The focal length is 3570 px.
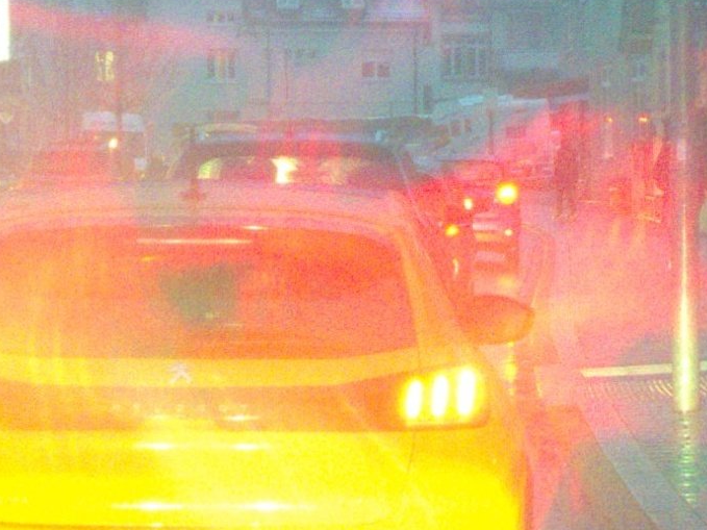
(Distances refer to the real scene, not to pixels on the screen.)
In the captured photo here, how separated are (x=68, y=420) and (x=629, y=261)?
39.2 ft

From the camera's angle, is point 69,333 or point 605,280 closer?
point 69,333

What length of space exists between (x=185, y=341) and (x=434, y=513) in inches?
27.7

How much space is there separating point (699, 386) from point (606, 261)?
0.86 m

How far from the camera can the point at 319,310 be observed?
8225mm

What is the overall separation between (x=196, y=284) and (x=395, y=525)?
75 cm

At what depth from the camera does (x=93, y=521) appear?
27.0 ft

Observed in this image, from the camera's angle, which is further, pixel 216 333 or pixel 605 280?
pixel 605 280

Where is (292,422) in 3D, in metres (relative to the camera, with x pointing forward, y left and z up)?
(8.15, 0.14, -0.36)

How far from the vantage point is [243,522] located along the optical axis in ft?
26.9

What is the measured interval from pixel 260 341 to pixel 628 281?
1191cm

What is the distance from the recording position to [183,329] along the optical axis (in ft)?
27.1

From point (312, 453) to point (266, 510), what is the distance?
0.17 m

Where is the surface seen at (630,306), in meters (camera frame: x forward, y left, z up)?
(19.88, -1.54, -0.23)

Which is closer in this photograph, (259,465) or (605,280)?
(259,465)

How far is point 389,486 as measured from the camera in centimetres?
825

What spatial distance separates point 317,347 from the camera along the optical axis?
824 centimetres

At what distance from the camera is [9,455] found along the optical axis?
8.21 metres

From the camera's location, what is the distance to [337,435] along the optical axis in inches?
320

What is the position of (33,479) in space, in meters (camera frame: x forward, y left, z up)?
(8.21, 0.73, -0.49)

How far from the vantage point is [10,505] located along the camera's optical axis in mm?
8204
